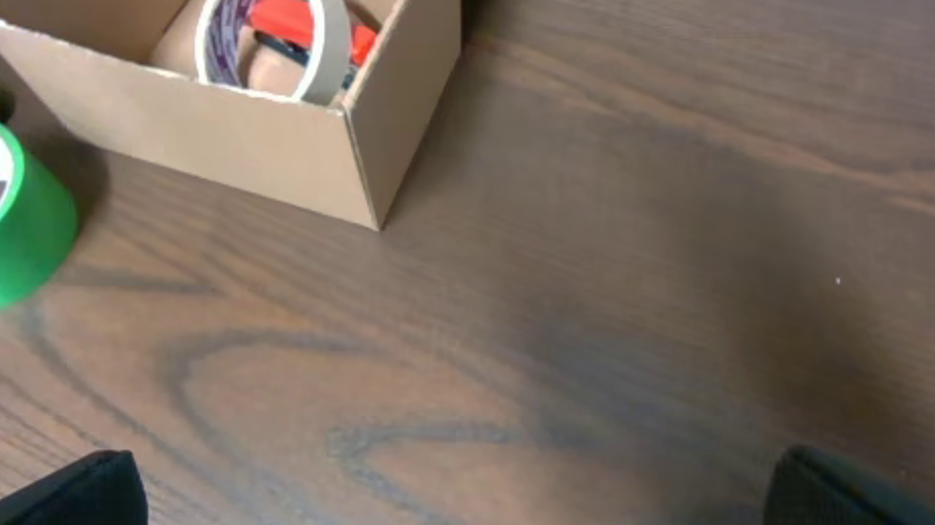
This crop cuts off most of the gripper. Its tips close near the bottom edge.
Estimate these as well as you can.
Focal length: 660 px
Euclidean distance to the box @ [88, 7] from fingertips (millimeters):
368
